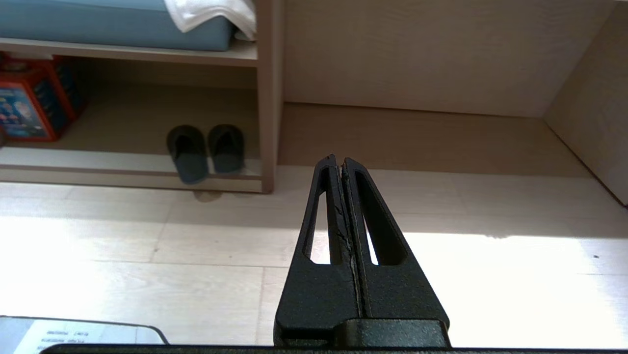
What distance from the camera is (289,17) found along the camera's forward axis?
111.9 centimetres

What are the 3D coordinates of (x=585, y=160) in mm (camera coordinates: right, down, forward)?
(1064, -62, 1238)

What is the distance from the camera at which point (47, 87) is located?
36.88 inches

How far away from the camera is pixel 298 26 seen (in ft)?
3.743

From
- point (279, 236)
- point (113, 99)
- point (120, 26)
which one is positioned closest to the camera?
point (120, 26)

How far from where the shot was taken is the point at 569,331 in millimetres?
770

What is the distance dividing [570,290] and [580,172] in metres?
0.582

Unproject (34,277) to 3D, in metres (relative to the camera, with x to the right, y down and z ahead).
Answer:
(-0.672, 0.241, 0.746)

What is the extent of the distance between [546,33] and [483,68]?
9.23 inches

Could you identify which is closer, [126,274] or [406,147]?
[126,274]

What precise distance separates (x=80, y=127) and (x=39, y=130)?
0.107 m

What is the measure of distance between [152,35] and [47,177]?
0.590 m

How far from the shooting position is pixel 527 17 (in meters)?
1.139

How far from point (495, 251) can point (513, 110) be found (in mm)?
807

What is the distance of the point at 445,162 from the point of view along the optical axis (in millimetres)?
1178

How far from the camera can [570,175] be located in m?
1.187

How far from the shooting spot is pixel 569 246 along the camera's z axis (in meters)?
0.953

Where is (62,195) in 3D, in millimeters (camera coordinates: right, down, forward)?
(-748, 58, 924)

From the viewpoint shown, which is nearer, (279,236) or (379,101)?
(279,236)

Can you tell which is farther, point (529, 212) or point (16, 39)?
point (529, 212)

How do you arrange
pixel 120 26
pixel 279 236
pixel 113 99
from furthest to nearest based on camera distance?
pixel 113 99 → pixel 279 236 → pixel 120 26

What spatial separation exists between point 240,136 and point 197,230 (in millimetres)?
334

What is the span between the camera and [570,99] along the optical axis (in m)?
1.301
